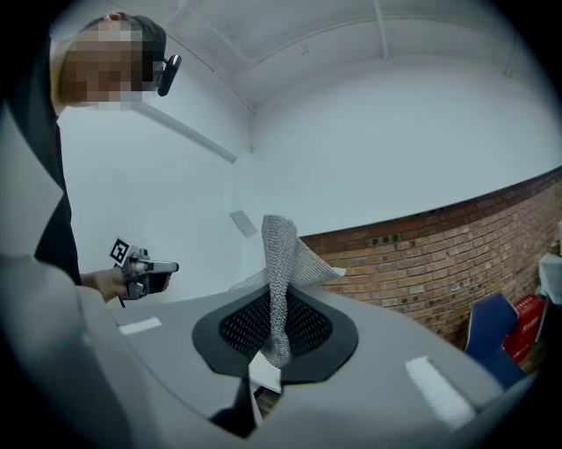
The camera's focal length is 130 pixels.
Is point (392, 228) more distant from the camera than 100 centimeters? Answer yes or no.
No
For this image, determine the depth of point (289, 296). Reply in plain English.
The image puts point (289, 296) at a depth of 8.1 centimeters.
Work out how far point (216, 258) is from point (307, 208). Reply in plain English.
In the real scene, point (216, 258) and point (307, 208) are separated by 69.1 centimeters, point to point.
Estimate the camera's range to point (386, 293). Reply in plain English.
From the lens, point (386, 293) is about 64.2 centimeters away.
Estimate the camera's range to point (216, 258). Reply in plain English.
Point (216, 258) sits 79.6 centimeters from the camera.
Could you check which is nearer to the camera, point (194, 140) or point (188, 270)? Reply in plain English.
Between point (194, 140) and point (188, 270), the one closer to the camera is point (188, 270).
